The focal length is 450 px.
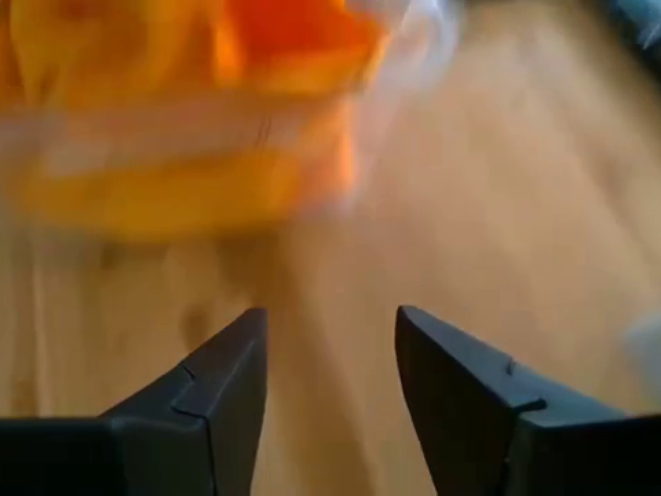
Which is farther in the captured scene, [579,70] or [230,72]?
[579,70]

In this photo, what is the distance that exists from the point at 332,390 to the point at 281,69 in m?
0.180

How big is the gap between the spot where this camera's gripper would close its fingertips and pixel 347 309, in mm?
182

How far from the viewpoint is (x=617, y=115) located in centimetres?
38.0

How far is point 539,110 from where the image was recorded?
1.235ft

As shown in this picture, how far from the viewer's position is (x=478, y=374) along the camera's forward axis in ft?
0.239

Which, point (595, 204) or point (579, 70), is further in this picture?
point (579, 70)

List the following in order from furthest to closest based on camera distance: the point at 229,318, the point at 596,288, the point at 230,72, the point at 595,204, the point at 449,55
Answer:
the point at 449,55 > the point at 595,204 > the point at 596,288 > the point at 229,318 > the point at 230,72

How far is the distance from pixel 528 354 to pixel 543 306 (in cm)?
3.6

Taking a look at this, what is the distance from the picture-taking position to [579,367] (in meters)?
0.287

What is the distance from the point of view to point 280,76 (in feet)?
0.650

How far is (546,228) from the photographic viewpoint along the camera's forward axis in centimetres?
32.9

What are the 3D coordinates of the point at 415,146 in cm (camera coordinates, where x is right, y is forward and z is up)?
(6.4, 35.1, 7.8)

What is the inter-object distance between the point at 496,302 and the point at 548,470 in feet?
0.852

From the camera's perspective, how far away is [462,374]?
2.94 inches

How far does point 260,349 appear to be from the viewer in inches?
3.49

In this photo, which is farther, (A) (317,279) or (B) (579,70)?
(B) (579,70)

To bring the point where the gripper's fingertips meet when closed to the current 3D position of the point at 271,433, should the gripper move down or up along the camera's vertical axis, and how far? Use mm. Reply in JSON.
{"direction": "down", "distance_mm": 88}

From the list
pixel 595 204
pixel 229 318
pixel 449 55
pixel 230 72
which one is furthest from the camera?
pixel 449 55

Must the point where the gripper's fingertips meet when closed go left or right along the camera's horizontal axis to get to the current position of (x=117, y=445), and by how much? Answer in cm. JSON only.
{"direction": "left", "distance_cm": 1.9}

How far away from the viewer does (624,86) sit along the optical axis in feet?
1.292

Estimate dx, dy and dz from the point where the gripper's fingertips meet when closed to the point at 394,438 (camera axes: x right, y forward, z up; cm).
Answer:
(3.4, 15.0, -9.1)

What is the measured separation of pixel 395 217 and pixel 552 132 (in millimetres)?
153

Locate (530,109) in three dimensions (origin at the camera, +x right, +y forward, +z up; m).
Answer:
(0.162, 0.377, 0.113)

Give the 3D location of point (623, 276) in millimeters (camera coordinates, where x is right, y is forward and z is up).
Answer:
(197, 317, -19)

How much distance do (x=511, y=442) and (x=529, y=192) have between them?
1.023ft

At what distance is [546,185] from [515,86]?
9.9 centimetres
